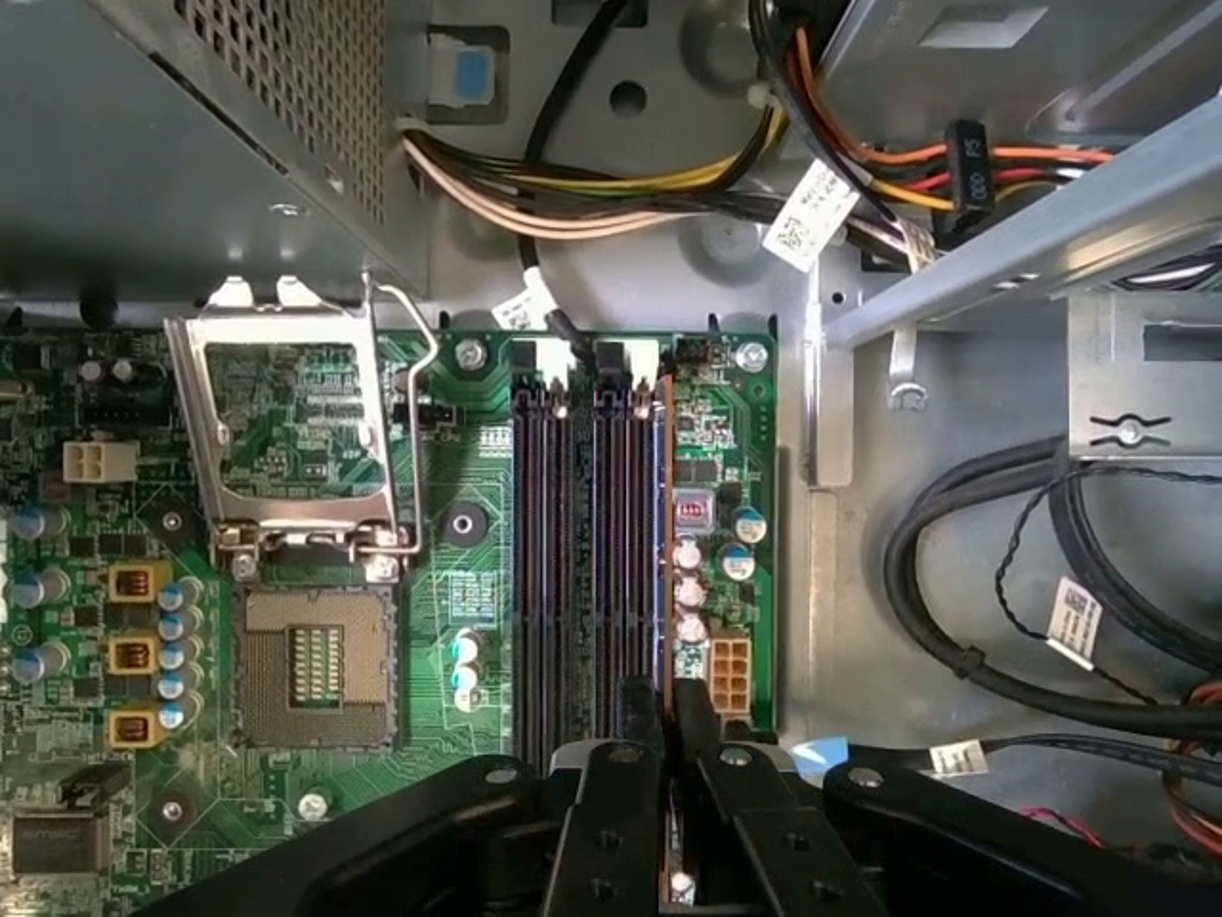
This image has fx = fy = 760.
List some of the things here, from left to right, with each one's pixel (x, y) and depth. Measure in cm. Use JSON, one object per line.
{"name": "capacitor", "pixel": [29, 522], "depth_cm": 18.2}
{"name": "capacitor", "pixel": [29, 589], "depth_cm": 18.3}
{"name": "capacitor", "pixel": [31, 665], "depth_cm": 18.2}
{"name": "green motherboard", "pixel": [167, 721], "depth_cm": 18.4}
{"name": "capacitor", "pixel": [172, 627], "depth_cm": 18.4}
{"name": "capacitor", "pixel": [172, 656], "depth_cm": 18.4}
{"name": "capacitor", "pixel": [174, 715], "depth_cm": 18.5}
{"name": "capacitor", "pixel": [174, 684], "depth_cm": 18.4}
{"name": "capacitor", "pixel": [178, 595], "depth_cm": 18.4}
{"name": "capacitor", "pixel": [314, 805], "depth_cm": 19.2}
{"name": "capacitor", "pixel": [463, 677], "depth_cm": 19.4}
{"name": "capacitor", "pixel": [464, 646], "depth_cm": 19.4}
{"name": "capacitor", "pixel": [688, 554], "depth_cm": 18.5}
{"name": "capacitor", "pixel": [690, 591], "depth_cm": 18.4}
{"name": "capacitor", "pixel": [690, 627], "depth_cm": 18.4}
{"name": "capacitor", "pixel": [737, 560], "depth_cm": 18.8}
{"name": "capacitor", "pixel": [749, 524], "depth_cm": 18.7}
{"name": "black cable", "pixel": [902, 585], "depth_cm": 20.4}
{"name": "silver metal bar", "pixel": [1158, 199], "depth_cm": 7.9}

